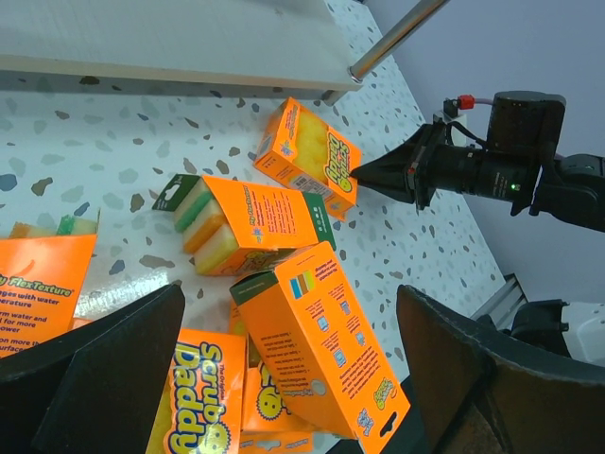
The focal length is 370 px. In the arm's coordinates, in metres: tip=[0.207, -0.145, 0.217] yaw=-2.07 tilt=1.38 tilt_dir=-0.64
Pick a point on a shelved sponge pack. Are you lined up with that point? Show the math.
Shelved sponge pack: at (240, 226)
Where the gripper would land if lowered vertically: (142, 357)
Gap right in the image ~ 0.041 m
Gap up in the image ~ 0.103 m
Image right, in the arm's axes = (cos(yaw), sin(yaw)) = (cos(-2.07), sin(-2.07)) = (-0.479, -0.878)
Image up, in the arm's axes = (-sin(yaw), cos(yaw)) = (0.878, -0.479)
Move = gap right * image right + gap up * image up = 0.041 * (-0.479, -0.878) + 0.103 * (0.878, -0.479) = (0.071, -0.085) m
Target = tip + move = (0.207, -0.145) + (0.071, -0.085) = (0.278, -0.230) m
Length of the move = sqrt(0.071**2 + (-0.085)**2) = 0.111 m
Lined up (within 0.02 m)? 0.111 >= 0.02, so no
